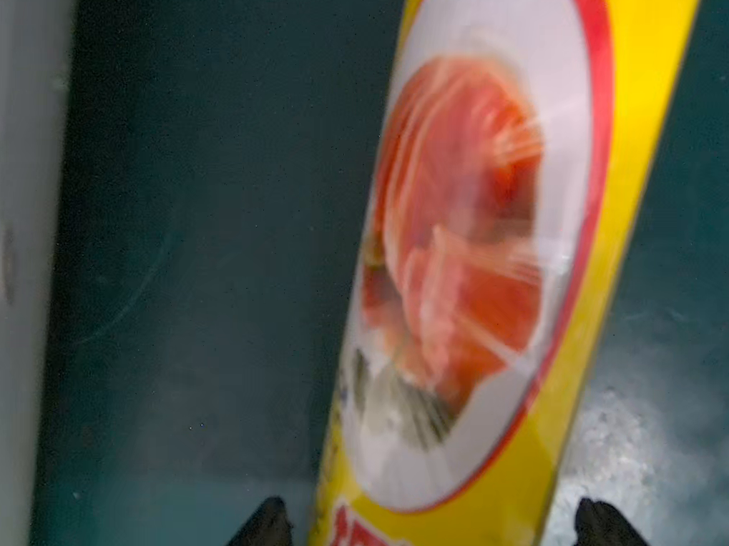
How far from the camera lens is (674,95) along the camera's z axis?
0.273 ft

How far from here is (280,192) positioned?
99 mm

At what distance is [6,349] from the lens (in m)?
0.089

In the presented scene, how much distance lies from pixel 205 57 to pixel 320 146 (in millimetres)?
26

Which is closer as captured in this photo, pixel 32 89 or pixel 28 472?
pixel 32 89

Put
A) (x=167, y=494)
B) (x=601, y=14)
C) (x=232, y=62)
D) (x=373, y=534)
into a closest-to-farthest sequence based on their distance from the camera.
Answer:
1. (x=601, y=14)
2. (x=373, y=534)
3. (x=232, y=62)
4. (x=167, y=494)

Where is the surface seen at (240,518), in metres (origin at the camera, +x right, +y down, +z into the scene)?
(-0.027, 0.052, 0.117)

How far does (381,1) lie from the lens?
8.9 cm

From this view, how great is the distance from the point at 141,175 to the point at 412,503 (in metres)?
0.077

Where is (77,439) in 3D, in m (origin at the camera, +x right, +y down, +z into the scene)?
(-0.061, 0.034, 0.118)

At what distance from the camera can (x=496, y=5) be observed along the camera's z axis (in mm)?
58

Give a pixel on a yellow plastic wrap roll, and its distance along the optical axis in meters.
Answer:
[475,214], 0.063 meters

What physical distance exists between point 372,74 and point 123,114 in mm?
49

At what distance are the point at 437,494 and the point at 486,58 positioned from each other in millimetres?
57

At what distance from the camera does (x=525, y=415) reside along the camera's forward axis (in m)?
0.065

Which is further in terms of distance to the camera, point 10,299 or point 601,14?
point 10,299

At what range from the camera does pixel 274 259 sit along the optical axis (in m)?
0.103

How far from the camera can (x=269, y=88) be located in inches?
3.76
